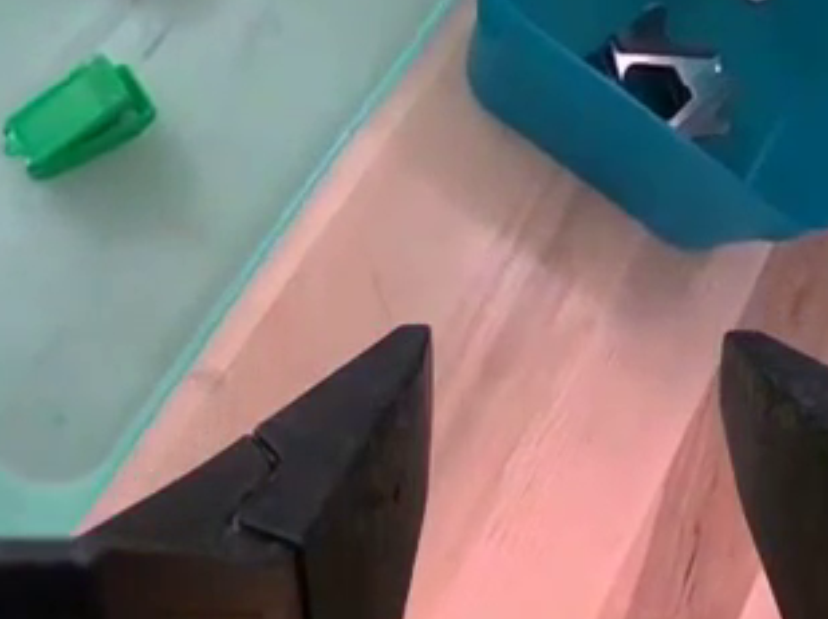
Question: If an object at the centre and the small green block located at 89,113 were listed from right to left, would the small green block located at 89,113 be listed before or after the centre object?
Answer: after

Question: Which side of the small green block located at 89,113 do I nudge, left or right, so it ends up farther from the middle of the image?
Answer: right

